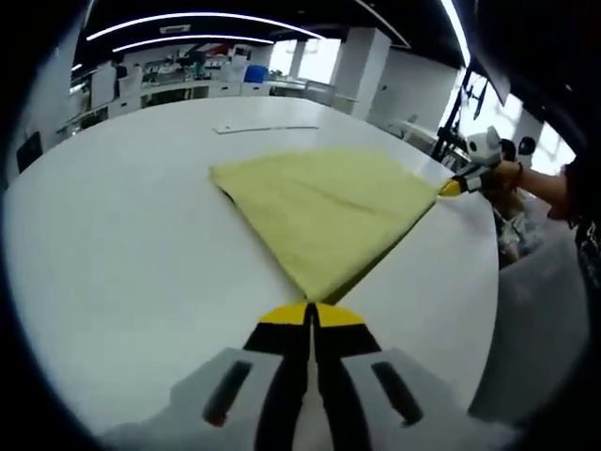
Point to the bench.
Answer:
(122, 235)

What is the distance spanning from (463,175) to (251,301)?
441 millimetres

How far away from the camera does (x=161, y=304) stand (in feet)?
0.35

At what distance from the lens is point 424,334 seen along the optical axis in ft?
0.43

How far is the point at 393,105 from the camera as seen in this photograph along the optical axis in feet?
13.49

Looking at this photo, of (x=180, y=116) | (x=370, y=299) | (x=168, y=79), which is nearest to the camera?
(x=370, y=299)

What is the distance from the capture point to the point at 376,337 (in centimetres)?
12.6

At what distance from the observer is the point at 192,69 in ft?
11.39

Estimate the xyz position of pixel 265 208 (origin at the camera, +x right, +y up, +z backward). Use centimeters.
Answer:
(-4.6, 1.3, -20.5)

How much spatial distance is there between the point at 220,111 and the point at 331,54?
5.71 m

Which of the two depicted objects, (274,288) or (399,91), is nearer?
(274,288)

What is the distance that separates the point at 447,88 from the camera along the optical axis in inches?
116.93

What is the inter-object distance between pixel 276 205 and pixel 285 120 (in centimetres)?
42.0

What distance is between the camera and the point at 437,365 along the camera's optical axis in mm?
107

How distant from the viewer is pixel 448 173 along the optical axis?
23.59 inches

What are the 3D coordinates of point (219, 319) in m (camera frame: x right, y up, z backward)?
(-0.062, -0.068, -0.114)

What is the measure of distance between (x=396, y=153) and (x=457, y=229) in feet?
1.12

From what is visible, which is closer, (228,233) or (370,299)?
(370,299)
